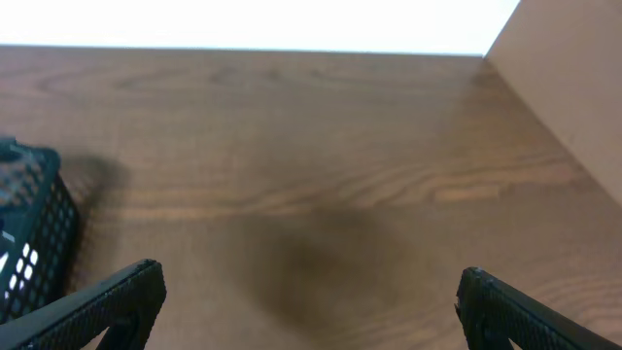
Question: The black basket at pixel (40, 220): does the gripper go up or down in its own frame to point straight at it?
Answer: It's down in the gripper's frame.

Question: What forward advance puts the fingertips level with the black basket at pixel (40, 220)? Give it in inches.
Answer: Approximately 5.6 inches.

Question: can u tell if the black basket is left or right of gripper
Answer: Left, I think.

